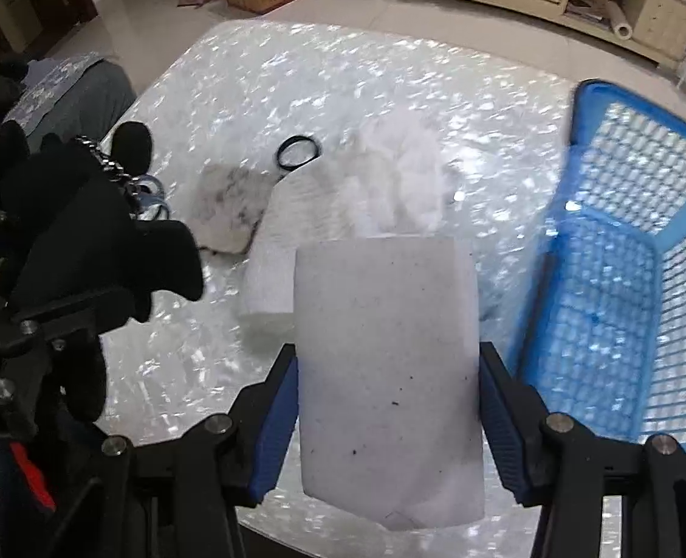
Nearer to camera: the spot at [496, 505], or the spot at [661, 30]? the spot at [496, 505]
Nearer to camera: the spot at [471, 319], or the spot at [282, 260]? the spot at [471, 319]
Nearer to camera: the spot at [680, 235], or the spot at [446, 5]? the spot at [680, 235]
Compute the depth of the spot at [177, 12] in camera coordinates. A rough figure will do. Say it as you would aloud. one hundred forty-nine centimetres
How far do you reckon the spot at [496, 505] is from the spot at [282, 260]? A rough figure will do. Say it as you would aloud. twenty-five centimetres
